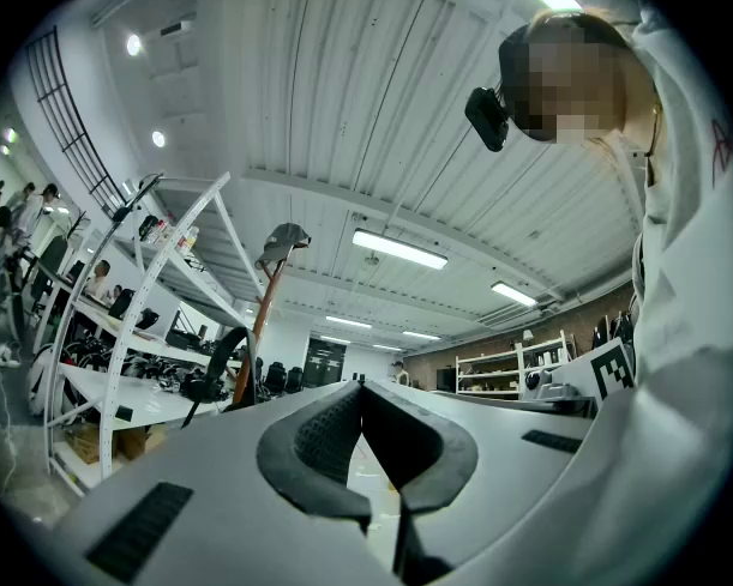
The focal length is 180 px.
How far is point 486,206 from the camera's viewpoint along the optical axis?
5.624 feet

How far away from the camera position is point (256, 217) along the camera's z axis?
2.23 metres

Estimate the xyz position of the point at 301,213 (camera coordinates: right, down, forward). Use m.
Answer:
(-0.834, -1.033, 2.163)

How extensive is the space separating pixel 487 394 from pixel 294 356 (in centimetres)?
527.8

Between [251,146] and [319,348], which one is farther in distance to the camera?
[319,348]

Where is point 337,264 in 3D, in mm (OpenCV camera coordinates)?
(-499, -503, 3096)

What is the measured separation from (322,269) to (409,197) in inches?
81.02

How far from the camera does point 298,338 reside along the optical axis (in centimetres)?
498.6

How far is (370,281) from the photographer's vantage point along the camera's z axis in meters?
3.45

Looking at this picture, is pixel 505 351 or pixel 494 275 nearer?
pixel 494 275

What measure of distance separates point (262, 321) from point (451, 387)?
576.4cm

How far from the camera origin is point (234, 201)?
1.84 metres

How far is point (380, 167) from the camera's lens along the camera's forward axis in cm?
154.7

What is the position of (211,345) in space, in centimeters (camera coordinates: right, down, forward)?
(-136.6, 46.8, 126.8)

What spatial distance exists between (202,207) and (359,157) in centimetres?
139.6

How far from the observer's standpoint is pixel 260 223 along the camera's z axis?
7.684 feet

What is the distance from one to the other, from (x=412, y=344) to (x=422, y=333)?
526 millimetres

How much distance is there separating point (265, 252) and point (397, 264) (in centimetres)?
244.9

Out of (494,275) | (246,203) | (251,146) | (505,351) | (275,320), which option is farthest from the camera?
(275,320)

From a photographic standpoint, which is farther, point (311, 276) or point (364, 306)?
point (364, 306)

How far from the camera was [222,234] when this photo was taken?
1055 millimetres

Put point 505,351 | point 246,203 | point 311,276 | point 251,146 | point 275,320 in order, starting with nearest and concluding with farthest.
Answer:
point 251,146
point 246,203
point 311,276
point 505,351
point 275,320

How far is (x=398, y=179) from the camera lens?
1.64 m
